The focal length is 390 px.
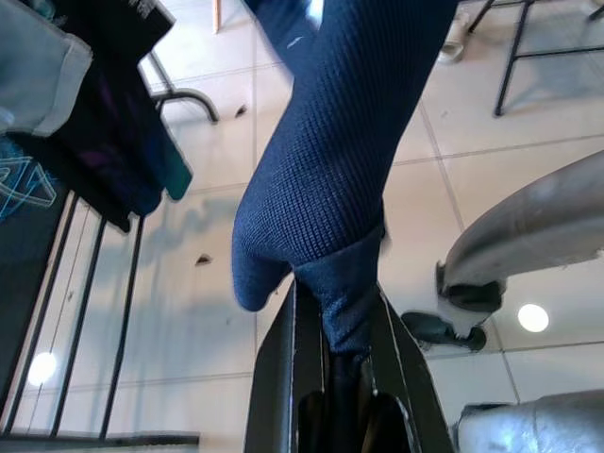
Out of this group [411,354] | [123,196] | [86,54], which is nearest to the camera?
[411,354]

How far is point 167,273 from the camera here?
103.2cm

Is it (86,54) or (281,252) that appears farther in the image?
(86,54)

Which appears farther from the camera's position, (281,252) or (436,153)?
(436,153)

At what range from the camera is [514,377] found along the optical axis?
31.61 inches

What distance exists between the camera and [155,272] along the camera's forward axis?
104.2 cm

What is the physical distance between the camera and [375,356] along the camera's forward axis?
7.0cm

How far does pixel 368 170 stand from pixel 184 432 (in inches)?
36.79

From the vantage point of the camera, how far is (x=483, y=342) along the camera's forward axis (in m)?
0.81

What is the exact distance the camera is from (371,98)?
0.239 feet

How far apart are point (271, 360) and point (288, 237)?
23mm

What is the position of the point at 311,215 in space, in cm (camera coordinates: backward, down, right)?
(-7.2, -0.2, 0.1)

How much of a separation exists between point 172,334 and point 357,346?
96.4 cm

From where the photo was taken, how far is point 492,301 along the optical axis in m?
0.63

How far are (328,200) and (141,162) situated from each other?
84.5 centimetres

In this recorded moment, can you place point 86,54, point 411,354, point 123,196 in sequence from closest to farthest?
point 411,354 → point 86,54 → point 123,196

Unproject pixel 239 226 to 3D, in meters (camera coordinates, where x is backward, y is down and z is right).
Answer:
(-0.087, 0.001, -0.015)

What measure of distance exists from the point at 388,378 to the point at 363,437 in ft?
0.04

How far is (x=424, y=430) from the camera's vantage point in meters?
0.06

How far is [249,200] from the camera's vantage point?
0.08 meters

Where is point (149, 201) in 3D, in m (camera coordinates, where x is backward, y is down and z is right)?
(-0.869, -0.052, -0.355)
